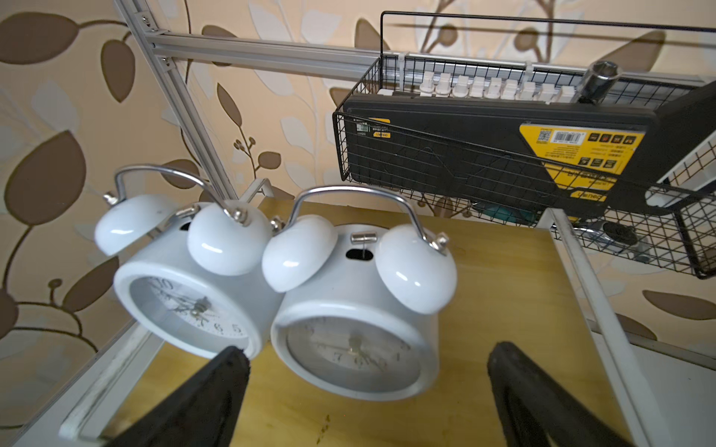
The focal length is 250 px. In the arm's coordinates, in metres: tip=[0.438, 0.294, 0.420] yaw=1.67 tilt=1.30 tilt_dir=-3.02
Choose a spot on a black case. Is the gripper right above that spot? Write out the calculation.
Black case: pixel (465, 147)
Where the gripper would land: (370, 404)
Gap right in the picture ≈ 0.088 m
Gap up in the picture ≈ 0.174 m
Picture right, in the arm's axes = (cos(yaw), sin(yaw)) = (cos(1.67), sin(1.67)) = (-0.099, 0.995)
Picture up, in the arm's axes = (-sin(yaw), cos(yaw)) = (-0.995, -0.099)
Move = gap right × picture right + gap up × picture up = 0.088 × (-0.099, 0.995) + 0.174 × (-0.995, -0.099) = (-0.182, 0.070) m
New position = tip + move = (0.438, 0.294) + (-0.182, 0.070) = (0.256, 0.364) m
Distance to move = √((-0.182)² + 0.070²) = 0.195 m
Lined up (within 0.02 m)? 0.195 ≥ 0.02, so no
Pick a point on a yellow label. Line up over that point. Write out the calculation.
Yellow label: pixel (581, 154)
Where the gripper would land: (370, 404)
Gap right in the picture ≈ 0.172 m
Gap up in the picture ≈ 0.148 m
Picture right, in the arm's axes = (cos(yaw), sin(yaw)) = (cos(1.67), sin(1.67)) = (-0.099, 0.995)
Picture up, in the arm's axes = (-sin(yaw), cos(yaw)) = (-0.995, -0.099)
Move = gap right × picture right + gap up × picture up = 0.172 × (-0.099, 0.995) + 0.148 × (-0.995, -0.099) = (-0.164, 0.156) m
New position = tip + move = (0.438, 0.294) + (-0.164, 0.156) = (0.274, 0.450) m
Distance to move = √((-0.164)² + 0.156²) = 0.226 m
Lined up before moving (within 0.02 m)? 0.226 ≥ 0.02, so no
